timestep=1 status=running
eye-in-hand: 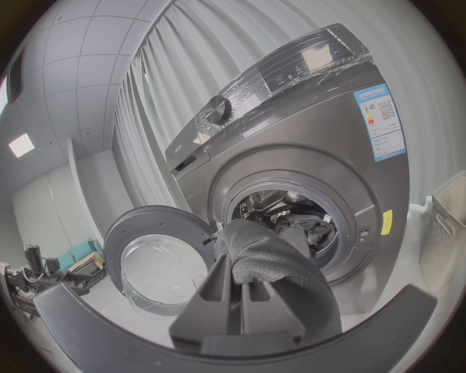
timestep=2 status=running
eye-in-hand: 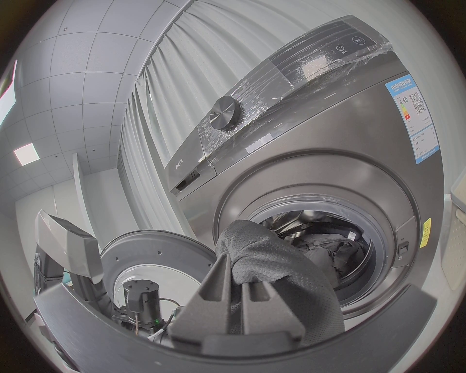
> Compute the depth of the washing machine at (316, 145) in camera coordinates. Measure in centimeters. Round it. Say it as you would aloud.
fourteen centimetres
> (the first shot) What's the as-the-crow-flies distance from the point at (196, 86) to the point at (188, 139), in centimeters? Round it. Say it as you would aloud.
eighty-six centimetres
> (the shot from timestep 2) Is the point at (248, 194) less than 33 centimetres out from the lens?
yes
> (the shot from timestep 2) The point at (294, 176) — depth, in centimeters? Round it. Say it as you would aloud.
eighteen centimetres
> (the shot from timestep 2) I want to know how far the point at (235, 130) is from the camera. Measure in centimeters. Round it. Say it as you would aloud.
nineteen centimetres
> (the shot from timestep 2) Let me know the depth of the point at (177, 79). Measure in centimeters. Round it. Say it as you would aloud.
ninety-four centimetres
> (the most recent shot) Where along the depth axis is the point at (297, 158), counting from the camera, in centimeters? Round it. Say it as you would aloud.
seventeen centimetres
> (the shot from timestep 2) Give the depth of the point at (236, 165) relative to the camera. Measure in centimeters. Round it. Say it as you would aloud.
twenty-two centimetres
